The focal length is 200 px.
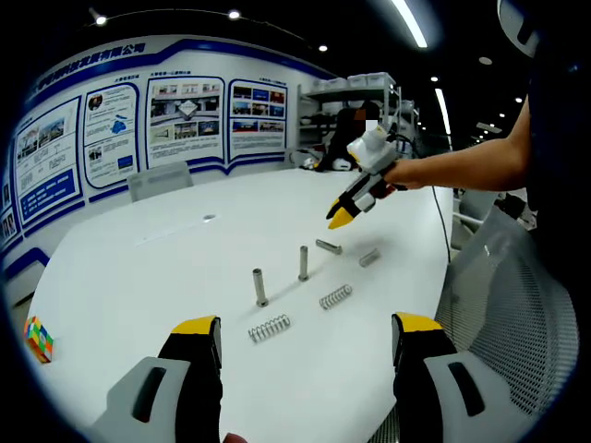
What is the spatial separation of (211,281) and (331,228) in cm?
23.7

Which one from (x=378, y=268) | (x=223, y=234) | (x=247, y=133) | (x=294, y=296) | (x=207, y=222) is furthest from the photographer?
(x=247, y=133)

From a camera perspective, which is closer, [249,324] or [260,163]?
[249,324]

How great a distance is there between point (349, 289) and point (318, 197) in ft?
1.624

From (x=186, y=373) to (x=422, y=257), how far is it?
435 millimetres

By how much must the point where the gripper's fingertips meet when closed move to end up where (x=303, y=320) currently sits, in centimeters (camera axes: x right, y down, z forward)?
(-0.1, 6.2, 11.5)

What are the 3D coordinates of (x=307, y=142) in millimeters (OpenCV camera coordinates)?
(100, -1342, 2917)

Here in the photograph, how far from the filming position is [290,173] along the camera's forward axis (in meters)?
1.287

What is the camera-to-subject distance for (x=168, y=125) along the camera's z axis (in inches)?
57.80

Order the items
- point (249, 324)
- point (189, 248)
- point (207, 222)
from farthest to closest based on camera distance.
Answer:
point (207, 222), point (189, 248), point (249, 324)

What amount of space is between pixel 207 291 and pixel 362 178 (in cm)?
34.2

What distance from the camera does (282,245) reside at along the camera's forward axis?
40.3 centimetres

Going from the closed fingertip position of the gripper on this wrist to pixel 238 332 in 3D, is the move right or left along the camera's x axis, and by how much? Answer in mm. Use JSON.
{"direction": "left", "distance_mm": 81}

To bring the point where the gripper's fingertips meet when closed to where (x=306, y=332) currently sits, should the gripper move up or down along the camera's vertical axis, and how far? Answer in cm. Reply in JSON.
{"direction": "down", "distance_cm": 7.0}

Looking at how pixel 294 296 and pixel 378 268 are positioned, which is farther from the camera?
pixel 378 268

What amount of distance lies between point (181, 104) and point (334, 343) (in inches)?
90.81

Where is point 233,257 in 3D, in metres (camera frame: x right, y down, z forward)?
(-0.131, 0.060, 0.356)

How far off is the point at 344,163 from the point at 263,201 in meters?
0.915

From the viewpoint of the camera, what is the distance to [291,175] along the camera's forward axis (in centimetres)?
117.5

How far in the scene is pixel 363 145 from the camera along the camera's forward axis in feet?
0.973

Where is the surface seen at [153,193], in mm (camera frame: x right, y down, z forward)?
(-799, -181, 826)

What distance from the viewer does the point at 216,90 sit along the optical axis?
166.4 cm

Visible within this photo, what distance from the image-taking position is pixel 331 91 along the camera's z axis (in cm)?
216.5

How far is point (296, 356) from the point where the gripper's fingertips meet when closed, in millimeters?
107

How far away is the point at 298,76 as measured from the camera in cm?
231.8

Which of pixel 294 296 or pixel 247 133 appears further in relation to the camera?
pixel 247 133

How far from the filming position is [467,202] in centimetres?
110.0
